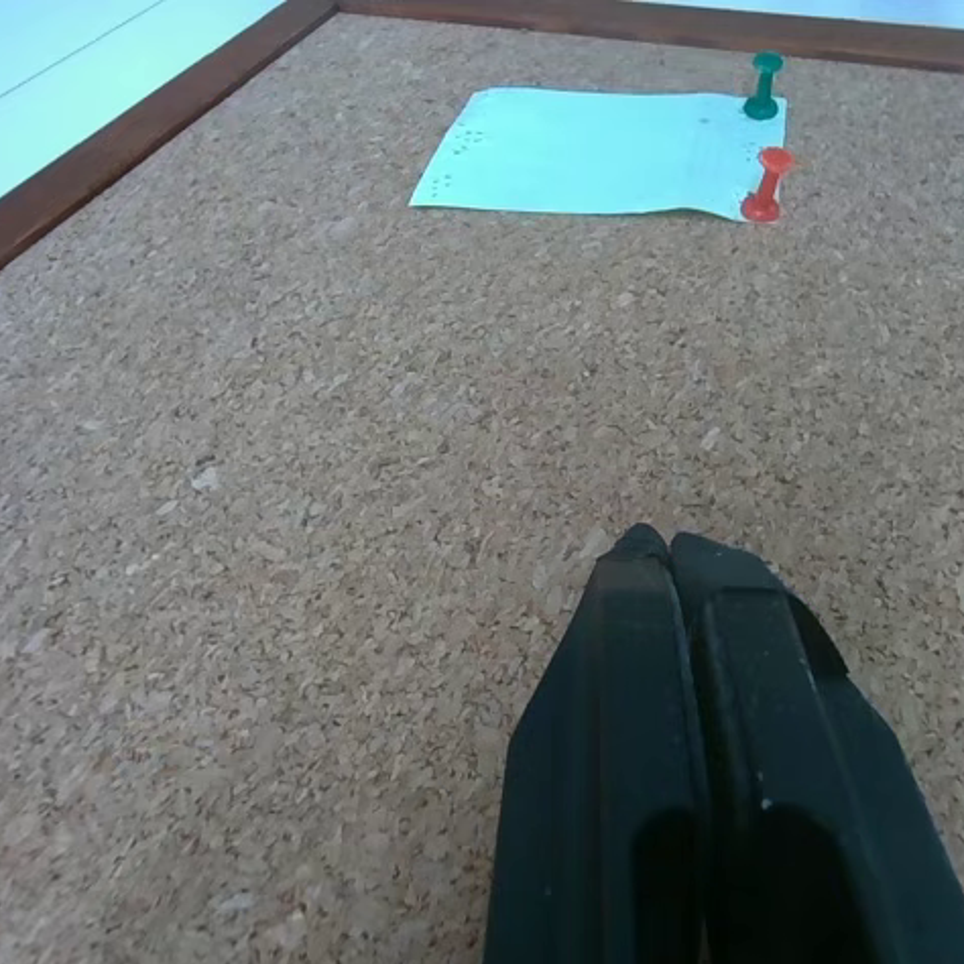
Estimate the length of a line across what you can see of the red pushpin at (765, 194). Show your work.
Physical size ≈ 1.4 cm
Endpoints: (756, 222), (782, 147)
Size in pixels = sqrt((782 - 756)^2 + (222 - 147)^2) = 79 px
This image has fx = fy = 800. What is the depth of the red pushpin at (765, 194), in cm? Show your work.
Distance = focal length * physical size / size in pixels = 800 * 1.4 / 79 = 14.2 cm
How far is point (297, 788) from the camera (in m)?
0.09
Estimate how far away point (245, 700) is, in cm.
9.9
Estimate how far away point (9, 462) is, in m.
0.13
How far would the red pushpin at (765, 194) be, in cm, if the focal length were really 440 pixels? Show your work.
Distance = focal length * physical size / size in pixels = 440 * 1.4 / 79 = 7.8 cm
